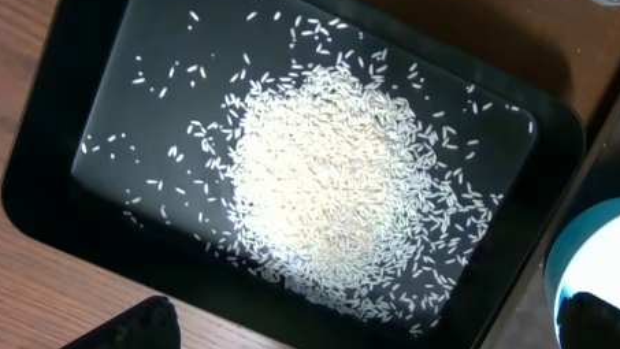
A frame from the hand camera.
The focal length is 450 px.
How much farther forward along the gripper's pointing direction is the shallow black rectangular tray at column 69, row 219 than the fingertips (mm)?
Estimated 148 millimeters.
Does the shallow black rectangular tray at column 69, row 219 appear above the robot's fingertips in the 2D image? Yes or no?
Yes.
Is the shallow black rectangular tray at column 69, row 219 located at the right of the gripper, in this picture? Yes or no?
no
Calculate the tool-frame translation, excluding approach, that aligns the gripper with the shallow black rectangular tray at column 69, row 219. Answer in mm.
Shift 176 millimeters to the left and 74 millimeters down.
